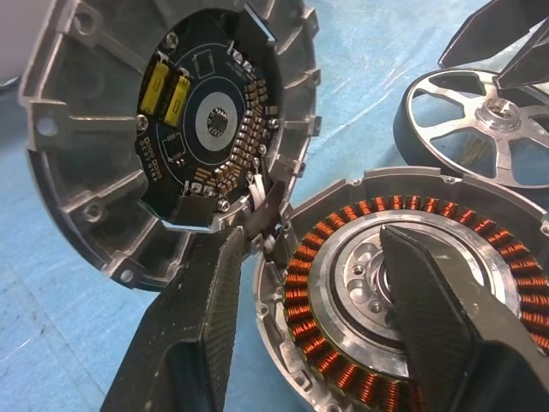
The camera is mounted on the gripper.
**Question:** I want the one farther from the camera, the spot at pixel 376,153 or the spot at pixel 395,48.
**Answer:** the spot at pixel 395,48

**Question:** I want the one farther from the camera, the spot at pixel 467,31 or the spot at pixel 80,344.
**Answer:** the spot at pixel 467,31

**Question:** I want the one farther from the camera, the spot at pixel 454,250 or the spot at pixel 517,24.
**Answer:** the spot at pixel 517,24

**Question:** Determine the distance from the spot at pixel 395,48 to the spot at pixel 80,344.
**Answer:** approx. 32.5 centimeters

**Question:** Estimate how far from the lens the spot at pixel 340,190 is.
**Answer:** approx. 13.1 centimeters

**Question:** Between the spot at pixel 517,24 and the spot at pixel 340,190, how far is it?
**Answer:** approx. 16.6 centimeters

